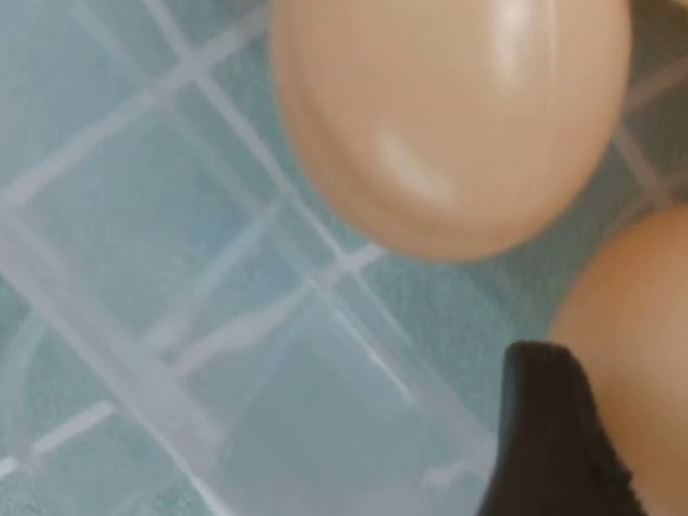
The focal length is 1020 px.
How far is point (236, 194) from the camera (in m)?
0.155
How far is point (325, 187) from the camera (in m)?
0.118
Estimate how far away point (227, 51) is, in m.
0.149
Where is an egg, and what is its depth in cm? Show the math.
Pixel: (451, 31)
Edge pixels: (271, 36), (629, 36)
Apparent size = 629 - 271 = 358 px
Real size ≈ 4.0 cm
Distance from the camera = focal length × real size / apparent size = 1020 × 4.0 / 358 = 11.4 cm
